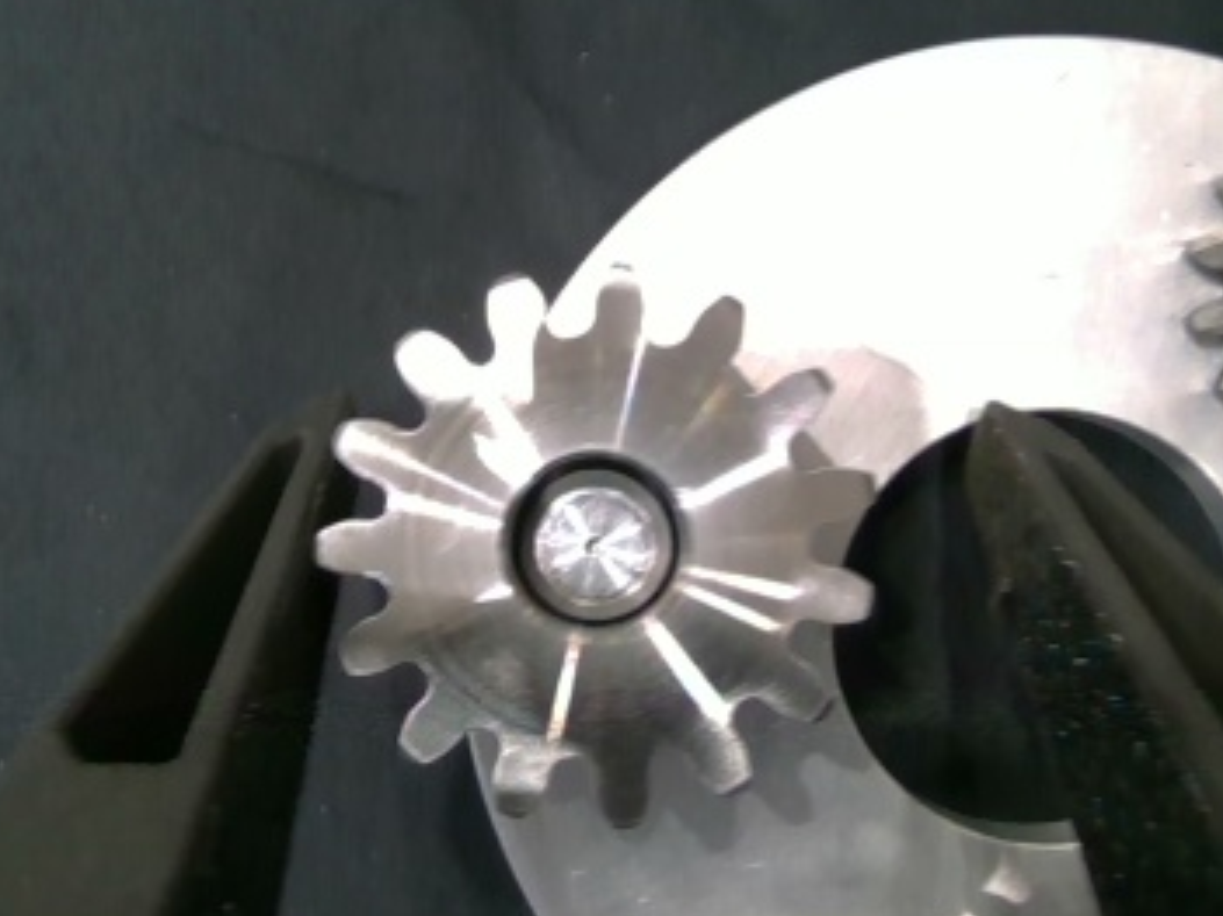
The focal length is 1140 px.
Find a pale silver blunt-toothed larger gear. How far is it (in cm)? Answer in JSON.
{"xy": [614, 489], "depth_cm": 10.0}
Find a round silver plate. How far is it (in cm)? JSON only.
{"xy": [939, 217], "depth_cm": 12.7}
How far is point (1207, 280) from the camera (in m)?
0.126
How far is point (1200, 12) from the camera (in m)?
0.140
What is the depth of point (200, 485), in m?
0.142
